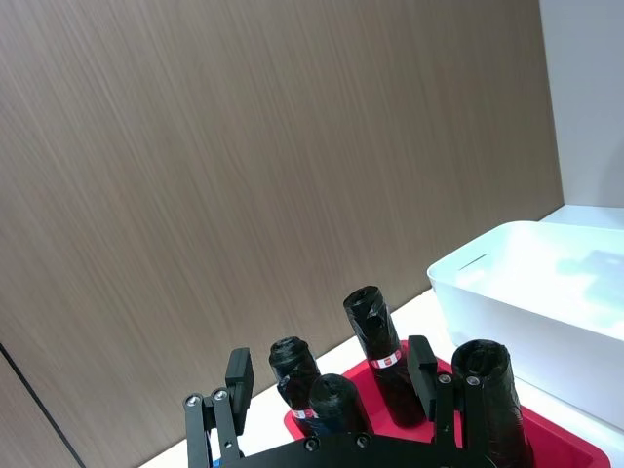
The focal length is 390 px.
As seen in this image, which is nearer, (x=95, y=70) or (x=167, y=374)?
(x=95, y=70)

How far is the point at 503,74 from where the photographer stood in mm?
727

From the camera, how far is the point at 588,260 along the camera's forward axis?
1.668 ft

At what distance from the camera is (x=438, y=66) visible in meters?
0.656

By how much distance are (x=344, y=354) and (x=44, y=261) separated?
1.410 ft

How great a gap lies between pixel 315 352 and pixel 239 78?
0.425 m

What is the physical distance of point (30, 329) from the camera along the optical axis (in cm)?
43.8

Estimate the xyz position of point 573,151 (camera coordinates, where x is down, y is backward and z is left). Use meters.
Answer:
(-0.161, -0.793, -0.542)

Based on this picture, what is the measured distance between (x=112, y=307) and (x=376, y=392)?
34.2 centimetres

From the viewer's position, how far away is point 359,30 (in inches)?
22.89

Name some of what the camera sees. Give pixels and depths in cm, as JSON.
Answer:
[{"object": "white box", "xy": [526, 274], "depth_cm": 59.0}]

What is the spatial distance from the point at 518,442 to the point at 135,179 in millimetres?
468

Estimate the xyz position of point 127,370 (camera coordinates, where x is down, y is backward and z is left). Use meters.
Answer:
(0.183, -0.491, 0.240)

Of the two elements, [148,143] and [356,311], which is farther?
[148,143]

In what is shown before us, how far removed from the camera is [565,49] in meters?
0.735

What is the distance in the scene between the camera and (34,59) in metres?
0.415

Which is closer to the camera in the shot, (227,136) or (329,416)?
(329,416)

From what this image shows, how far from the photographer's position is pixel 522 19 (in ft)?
2.402
